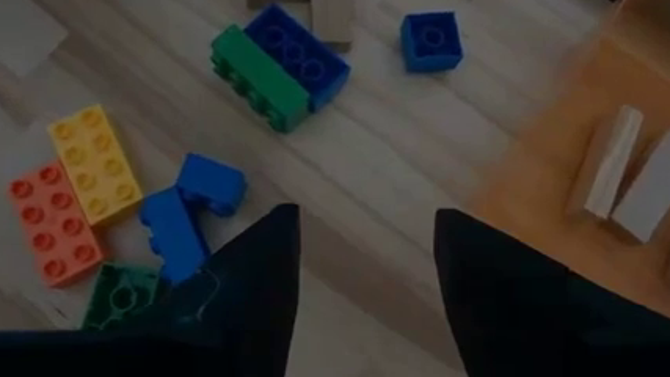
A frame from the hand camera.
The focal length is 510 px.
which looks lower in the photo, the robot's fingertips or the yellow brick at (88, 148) the robot's fingertips
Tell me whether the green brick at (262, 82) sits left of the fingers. yes
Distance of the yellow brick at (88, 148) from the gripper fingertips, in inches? 9 in
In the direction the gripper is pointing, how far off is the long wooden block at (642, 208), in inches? 7 in
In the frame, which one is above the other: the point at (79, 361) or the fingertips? the fingertips
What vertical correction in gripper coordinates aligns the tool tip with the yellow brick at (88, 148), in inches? down 2 in
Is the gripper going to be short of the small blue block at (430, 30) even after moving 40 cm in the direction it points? no
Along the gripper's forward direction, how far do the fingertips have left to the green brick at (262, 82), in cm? 19 cm
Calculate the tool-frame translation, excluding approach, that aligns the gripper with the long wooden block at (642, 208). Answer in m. right 0.18 m and down 0.09 m
